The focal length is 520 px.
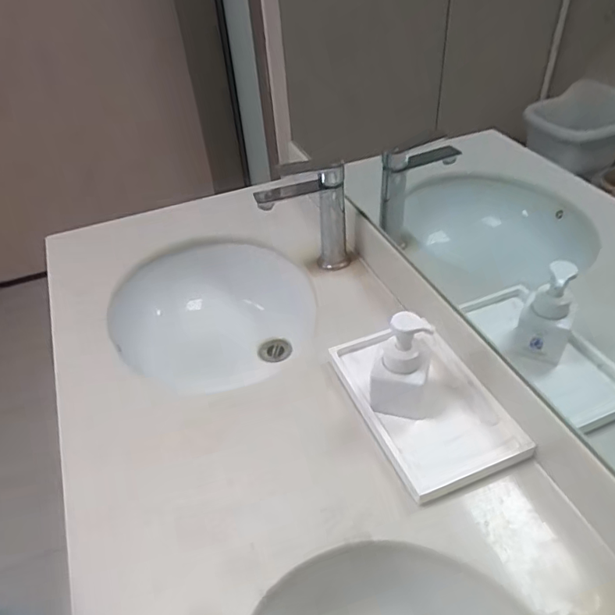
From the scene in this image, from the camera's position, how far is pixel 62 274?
106.9 cm

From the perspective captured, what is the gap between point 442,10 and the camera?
1.841 metres

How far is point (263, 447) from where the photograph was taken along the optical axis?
0.666 meters

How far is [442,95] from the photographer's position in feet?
7.266

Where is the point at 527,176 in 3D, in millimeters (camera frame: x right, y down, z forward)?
(465, -273, 1111)

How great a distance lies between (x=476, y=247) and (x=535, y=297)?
1.490ft

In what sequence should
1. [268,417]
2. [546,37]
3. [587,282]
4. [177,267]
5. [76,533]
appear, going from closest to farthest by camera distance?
[76,533], [268,417], [587,282], [177,267], [546,37]

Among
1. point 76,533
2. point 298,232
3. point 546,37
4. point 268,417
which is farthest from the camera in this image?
point 546,37

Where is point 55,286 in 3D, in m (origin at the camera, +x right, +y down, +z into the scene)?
(-0.485, -0.039, 1.029)

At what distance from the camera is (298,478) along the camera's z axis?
626 mm

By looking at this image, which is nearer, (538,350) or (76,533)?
(76,533)

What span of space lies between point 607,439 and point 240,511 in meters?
0.461

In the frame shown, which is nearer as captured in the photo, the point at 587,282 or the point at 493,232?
the point at 587,282

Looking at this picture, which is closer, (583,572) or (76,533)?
(583,572)

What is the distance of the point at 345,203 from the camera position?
0.915 m

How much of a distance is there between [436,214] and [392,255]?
0.285 metres

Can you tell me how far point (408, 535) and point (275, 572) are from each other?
0.489ft

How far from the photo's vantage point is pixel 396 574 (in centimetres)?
53.3

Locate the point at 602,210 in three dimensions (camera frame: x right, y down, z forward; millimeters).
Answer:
(579, -189, 1027)

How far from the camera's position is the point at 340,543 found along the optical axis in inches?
21.65

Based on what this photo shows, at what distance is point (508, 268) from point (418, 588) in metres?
0.729

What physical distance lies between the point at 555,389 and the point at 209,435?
0.467m

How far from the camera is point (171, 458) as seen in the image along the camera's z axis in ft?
2.193
